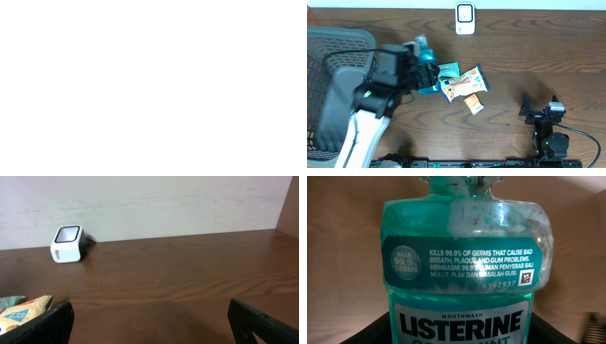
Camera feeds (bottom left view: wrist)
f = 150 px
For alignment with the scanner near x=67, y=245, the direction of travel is left.
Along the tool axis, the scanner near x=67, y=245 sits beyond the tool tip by 358 mm.
